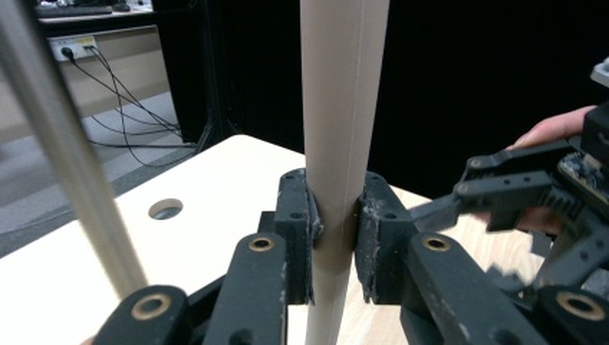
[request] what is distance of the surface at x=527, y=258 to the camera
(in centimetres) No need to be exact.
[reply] 40 cm
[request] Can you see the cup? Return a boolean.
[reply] false
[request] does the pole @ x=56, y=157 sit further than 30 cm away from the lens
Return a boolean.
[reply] false
